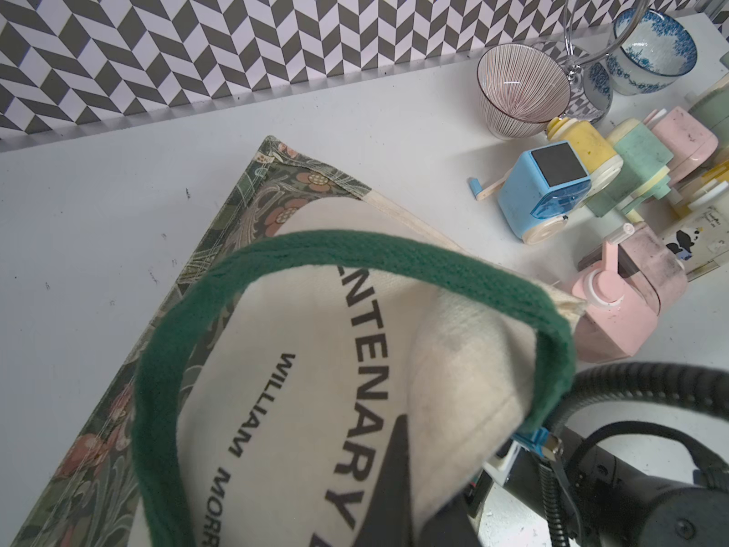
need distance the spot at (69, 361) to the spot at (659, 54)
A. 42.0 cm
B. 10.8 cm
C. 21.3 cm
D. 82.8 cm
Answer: D
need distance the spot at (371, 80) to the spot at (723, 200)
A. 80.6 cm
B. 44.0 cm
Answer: B
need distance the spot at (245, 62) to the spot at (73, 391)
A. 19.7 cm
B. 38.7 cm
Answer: B
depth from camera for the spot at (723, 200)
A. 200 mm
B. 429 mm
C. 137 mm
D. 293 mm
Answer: D
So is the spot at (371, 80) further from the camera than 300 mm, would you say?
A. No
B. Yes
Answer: B
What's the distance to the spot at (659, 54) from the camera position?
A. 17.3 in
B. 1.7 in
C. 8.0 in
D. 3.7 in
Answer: A
